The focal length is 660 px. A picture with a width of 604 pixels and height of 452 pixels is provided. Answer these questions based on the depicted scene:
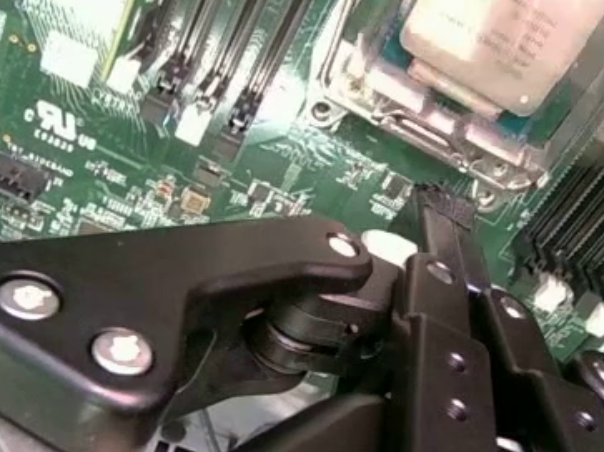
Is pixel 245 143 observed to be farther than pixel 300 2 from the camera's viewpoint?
Yes

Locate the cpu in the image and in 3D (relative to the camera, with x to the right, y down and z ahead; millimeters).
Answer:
[519,7], at (54, -54, 161)

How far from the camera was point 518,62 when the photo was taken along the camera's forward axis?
0.168 m

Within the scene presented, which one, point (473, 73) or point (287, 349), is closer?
point (287, 349)

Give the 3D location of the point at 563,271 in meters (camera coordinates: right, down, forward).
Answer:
(0.079, 0.014, 0.192)

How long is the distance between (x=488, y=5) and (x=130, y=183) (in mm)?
115

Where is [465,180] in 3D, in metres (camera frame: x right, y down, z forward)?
(0.049, -0.014, 0.195)

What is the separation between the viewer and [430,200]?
156 mm

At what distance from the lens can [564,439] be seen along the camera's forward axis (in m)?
0.084

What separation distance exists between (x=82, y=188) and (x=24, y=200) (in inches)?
0.75

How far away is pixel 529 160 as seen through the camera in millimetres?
187

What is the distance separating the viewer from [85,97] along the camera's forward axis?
195 mm

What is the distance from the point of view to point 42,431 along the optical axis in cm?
7.1

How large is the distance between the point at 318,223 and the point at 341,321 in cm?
1.9

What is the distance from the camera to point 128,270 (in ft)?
0.282

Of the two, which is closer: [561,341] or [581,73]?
[581,73]

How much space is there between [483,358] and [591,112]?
0.366 feet

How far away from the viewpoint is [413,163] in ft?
0.637
